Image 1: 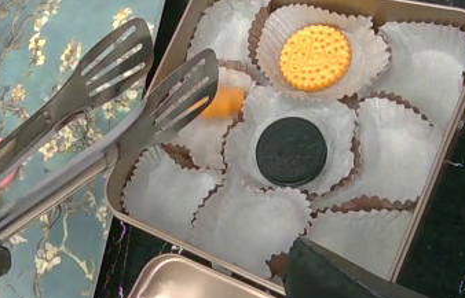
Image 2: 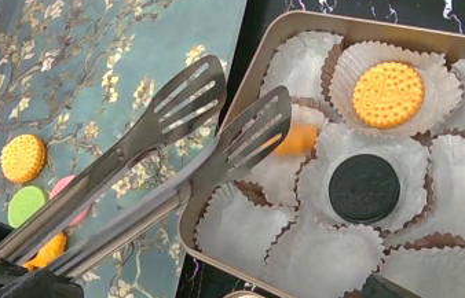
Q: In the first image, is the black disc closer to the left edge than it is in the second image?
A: yes
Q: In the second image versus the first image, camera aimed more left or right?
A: left
